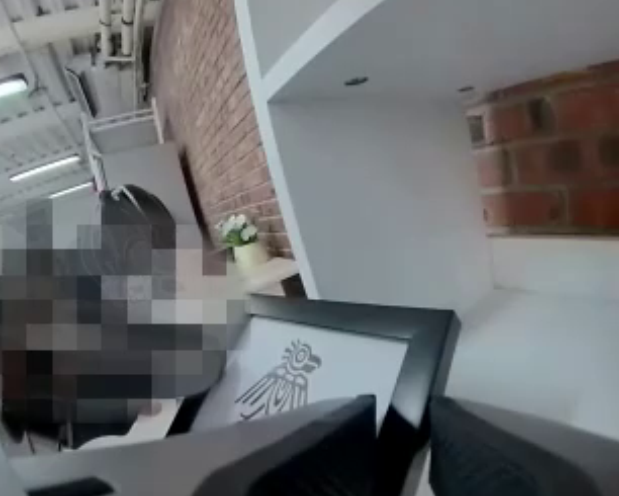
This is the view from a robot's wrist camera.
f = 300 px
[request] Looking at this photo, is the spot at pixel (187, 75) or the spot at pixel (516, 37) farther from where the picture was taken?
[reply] The spot at pixel (187, 75)
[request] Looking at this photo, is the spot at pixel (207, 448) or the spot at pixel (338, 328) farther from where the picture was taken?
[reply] The spot at pixel (338, 328)
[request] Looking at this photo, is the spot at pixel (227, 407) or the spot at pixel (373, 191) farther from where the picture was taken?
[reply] The spot at pixel (373, 191)
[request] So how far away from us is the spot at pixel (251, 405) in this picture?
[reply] About 15.1 cm
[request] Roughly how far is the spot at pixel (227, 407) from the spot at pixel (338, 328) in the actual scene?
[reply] About 8.0 cm
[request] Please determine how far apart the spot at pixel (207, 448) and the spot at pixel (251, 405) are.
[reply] About 8.4 cm
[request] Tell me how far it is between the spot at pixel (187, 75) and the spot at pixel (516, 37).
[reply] About 190.3 cm
